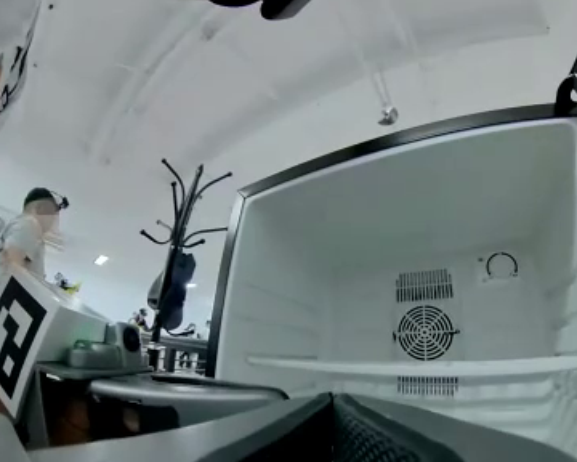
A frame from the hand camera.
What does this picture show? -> It shows a low, wide-angle view into an open fridge, with a coat rack and a person in a cap off to the left.
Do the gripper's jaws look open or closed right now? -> Closed, or very nearly so
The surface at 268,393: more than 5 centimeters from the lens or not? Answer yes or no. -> Yes.
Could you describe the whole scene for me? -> An open, empty-looking fridge with white walls, a shelf and a round vent at the back fills the right side of the view, with the gripper along the bottom edge. On the left are a black coat rack with something dark hanging on it, a white box-like object with a black and white marker, and a person wearing a dark cap. The room has a pale ceiling and white walls.
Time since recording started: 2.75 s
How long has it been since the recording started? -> It has been 2.75 seconds since the recording started.
